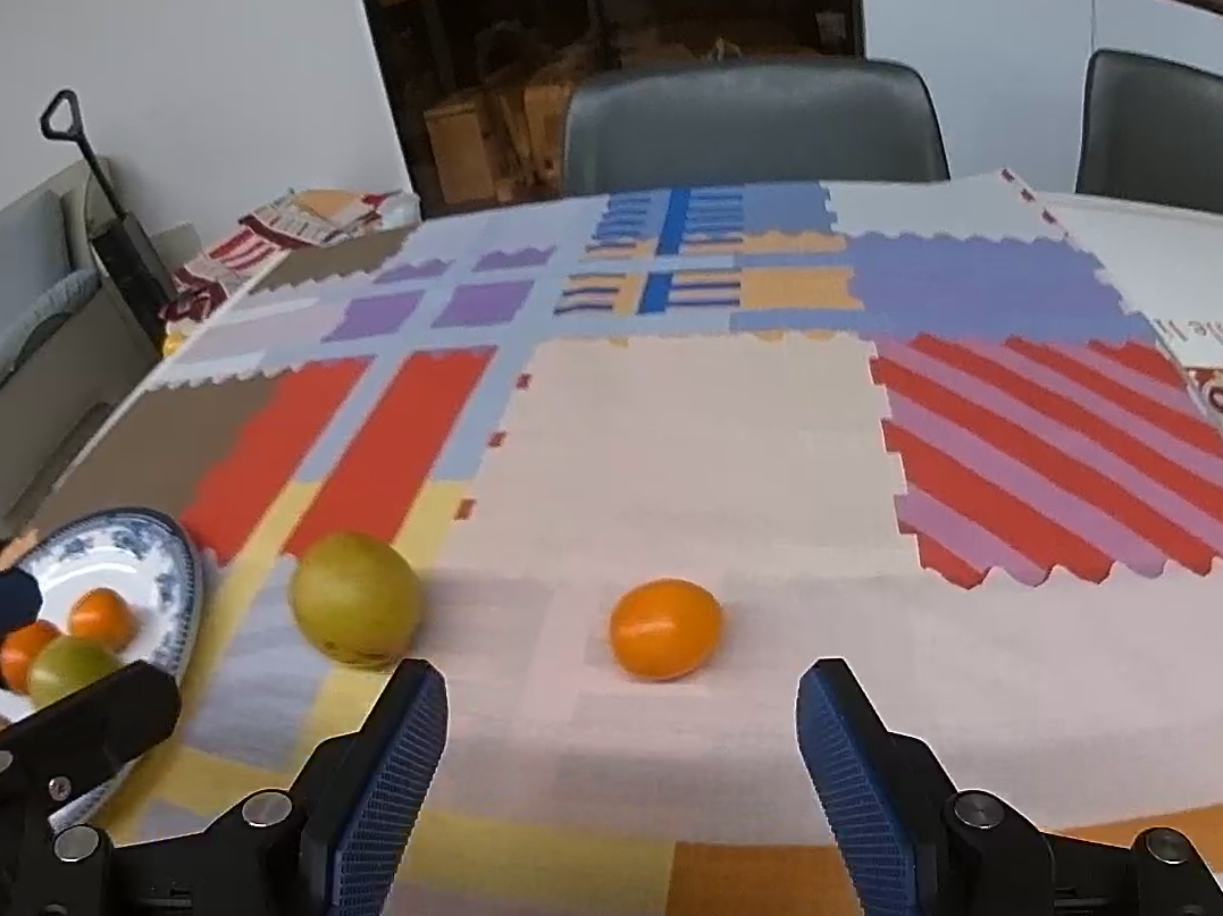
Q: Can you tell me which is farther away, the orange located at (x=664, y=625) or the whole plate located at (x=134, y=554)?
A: The whole plate.
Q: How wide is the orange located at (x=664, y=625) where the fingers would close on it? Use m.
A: Roughly 0.035 m.
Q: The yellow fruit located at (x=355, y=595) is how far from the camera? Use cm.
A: Roughly 22.2 cm.
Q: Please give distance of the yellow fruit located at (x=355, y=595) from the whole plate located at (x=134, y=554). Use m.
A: Roughly 0.186 m.
